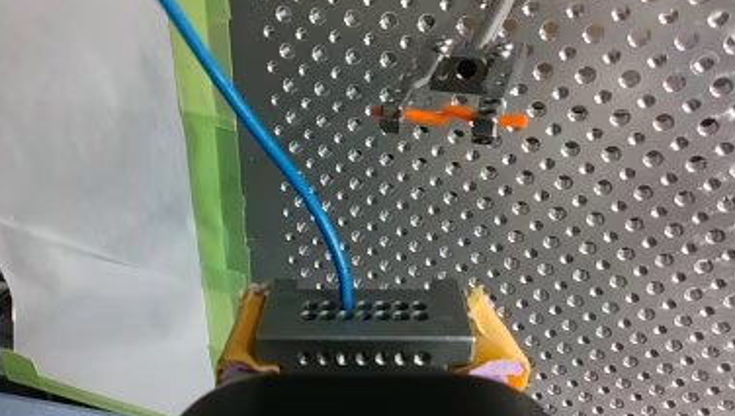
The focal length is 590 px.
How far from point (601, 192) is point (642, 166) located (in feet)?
0.08

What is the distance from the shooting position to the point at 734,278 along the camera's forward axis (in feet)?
1.07

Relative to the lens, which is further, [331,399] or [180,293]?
[180,293]

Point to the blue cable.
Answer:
(259, 135)

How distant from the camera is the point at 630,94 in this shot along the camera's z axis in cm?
29.4

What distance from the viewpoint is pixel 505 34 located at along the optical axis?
0.977 ft

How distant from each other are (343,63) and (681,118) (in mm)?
174

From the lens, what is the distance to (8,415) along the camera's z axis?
0.66m

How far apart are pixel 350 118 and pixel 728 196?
20.3 centimetres

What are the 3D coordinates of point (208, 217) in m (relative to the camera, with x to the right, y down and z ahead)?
(-0.116, 0.007, 0.425)

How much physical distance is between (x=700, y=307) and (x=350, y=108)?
0.23 m

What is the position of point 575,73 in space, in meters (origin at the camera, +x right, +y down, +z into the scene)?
(0.102, -0.066, 0.297)

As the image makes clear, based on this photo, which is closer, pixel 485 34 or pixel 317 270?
pixel 485 34

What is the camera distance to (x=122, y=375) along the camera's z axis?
1.915 feet

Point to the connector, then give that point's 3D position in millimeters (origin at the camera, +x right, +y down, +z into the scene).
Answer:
(366, 319), at (0, 22, 113)

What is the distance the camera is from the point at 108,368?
584mm

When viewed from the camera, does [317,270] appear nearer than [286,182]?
No

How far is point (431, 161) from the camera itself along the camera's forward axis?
0.34 m

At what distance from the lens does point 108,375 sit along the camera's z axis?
0.59 metres
